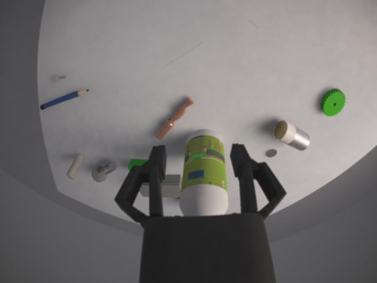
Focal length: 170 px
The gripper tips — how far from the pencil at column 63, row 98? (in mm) Around 247 mm, I'd say.
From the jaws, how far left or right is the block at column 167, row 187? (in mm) 53 mm left, approximately.
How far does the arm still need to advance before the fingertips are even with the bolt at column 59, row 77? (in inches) Approximately 4.3 in.
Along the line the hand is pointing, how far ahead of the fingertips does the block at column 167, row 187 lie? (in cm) Around 8.7 cm forward.
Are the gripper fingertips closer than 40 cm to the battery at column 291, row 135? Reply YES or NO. YES
